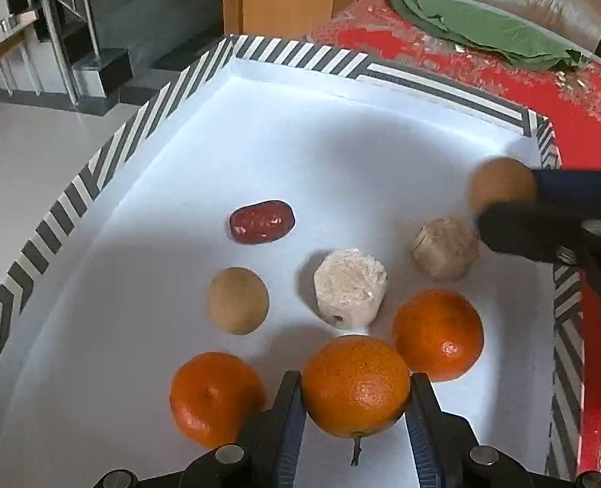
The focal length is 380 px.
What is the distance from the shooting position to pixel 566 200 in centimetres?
12.1

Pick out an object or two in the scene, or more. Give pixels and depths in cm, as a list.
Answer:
- folded green cloth [482, 26]: 35.2 cm
- dark red date-like fruit [261, 221]: 16.7 cm
- pale lumpy chunk [351, 287]: 14.1 cm
- orange [356, 389]: 9.7 cm
- white tray [298, 97]: 24.5 cm

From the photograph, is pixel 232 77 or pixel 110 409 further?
pixel 232 77

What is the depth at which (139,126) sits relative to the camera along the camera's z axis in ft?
0.608

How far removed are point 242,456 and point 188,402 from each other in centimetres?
4.3

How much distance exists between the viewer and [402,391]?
0.100 metres

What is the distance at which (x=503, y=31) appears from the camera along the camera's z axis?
0.345m

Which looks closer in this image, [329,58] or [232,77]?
[329,58]

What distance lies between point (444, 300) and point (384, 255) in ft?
0.156

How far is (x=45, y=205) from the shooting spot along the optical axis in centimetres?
122.2

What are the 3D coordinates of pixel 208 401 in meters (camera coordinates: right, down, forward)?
(-0.030, 0.047, 0.108)

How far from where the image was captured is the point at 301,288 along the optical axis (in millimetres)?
161

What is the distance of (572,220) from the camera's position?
0.088 metres

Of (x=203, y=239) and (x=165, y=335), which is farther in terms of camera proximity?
(x=203, y=239)

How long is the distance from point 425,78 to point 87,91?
1.990 meters

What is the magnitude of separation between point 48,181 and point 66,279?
1508mm

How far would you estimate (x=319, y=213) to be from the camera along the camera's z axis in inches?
7.32

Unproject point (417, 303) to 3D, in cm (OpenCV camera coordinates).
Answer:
(4.2, 2.1, 13.0)
